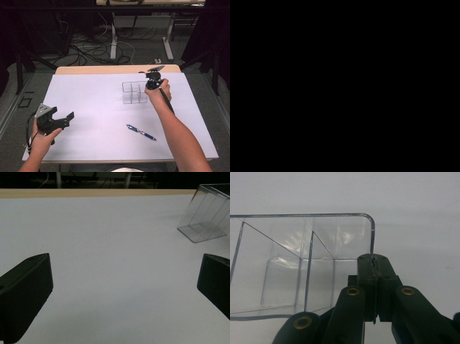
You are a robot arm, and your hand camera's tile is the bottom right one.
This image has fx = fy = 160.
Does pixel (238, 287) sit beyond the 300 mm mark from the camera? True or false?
False
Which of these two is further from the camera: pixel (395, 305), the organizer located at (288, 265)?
The organizer located at (288, 265)
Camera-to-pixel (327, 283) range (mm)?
185 mm
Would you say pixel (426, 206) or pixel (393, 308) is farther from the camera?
Pixel (426, 206)
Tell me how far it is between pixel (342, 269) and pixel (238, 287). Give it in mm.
127 mm
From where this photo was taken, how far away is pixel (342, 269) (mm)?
187 mm
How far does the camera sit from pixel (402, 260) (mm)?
181 mm
